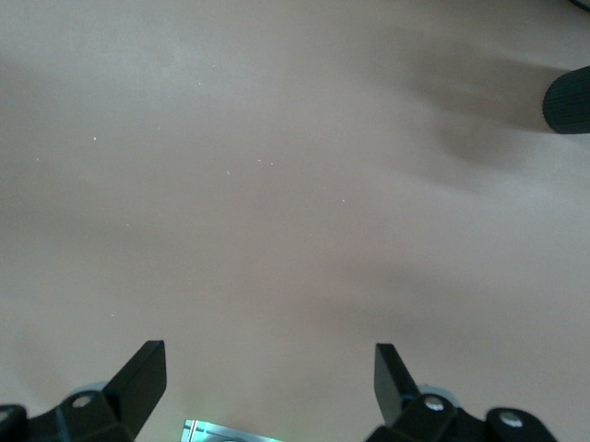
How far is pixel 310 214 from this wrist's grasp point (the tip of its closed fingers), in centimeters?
43.7

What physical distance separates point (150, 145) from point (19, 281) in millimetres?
343

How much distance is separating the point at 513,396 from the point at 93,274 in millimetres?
797

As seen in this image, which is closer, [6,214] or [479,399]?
[6,214]

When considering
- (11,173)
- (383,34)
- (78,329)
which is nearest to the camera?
(383,34)

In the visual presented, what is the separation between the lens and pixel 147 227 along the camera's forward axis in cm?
60.0

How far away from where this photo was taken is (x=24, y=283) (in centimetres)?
62.2

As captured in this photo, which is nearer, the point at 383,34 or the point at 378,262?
the point at 383,34

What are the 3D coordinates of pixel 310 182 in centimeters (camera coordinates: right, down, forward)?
(2.1, -6.5, 58.2)

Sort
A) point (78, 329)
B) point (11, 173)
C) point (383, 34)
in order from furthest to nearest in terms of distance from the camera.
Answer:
point (78, 329) → point (11, 173) → point (383, 34)

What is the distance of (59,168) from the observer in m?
0.580

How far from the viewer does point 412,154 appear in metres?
0.572

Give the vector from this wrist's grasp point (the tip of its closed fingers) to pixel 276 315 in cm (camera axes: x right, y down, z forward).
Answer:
(-2.7, 10.5, 46.7)

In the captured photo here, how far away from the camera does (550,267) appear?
0.609m

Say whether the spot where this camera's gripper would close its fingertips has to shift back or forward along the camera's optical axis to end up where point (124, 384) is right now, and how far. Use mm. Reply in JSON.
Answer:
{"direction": "back", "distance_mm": 48}

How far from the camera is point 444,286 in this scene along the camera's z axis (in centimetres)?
61.8

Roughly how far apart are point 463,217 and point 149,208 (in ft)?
1.715

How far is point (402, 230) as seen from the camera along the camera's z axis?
59.8 cm

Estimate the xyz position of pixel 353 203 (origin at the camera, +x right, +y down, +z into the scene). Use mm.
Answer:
(93, -31, 589)

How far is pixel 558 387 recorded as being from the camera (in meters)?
0.656

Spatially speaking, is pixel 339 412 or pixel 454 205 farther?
pixel 339 412

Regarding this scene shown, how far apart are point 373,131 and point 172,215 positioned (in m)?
0.356

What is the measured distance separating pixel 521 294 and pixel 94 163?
75.8 cm

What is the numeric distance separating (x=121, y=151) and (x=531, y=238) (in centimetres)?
69.7

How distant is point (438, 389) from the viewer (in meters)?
0.653

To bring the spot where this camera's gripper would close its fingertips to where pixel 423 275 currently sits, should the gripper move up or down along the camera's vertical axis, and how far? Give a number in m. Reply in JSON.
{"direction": "down", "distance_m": 0.032}

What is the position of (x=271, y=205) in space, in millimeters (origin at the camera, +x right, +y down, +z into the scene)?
(-43, -28, 590)
